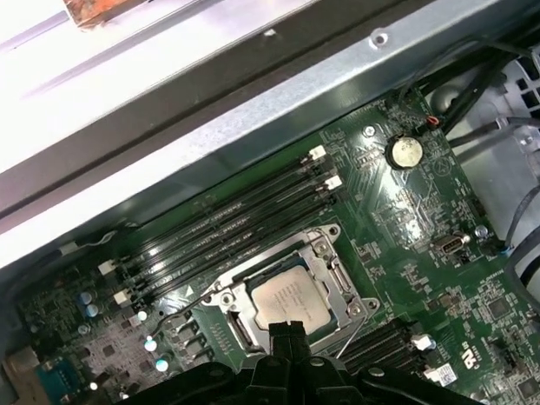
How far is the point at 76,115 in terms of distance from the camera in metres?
0.248

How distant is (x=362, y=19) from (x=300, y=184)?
149mm

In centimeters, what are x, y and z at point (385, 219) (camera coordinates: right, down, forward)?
(7.7, 1.1, 22.9)

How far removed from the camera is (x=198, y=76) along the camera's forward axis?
7.6 centimetres

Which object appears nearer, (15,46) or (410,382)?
(410,382)

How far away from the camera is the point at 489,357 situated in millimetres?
231

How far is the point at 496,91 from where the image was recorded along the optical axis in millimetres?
247

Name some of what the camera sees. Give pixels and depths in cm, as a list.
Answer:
- round coin battery (403, 150): 22.3 cm

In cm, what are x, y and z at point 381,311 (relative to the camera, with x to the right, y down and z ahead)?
(7.4, 7.3, 22.9)

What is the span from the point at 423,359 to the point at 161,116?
21.9 centimetres

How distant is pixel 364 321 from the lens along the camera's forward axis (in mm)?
223

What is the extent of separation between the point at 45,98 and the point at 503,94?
1.087ft

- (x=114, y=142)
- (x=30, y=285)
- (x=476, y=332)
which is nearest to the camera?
(x=114, y=142)

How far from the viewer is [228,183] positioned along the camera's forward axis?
225 mm

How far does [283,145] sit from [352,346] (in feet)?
0.454

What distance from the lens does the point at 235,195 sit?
22.4 cm

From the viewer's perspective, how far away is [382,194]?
0.229 m

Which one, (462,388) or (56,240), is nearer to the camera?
(56,240)
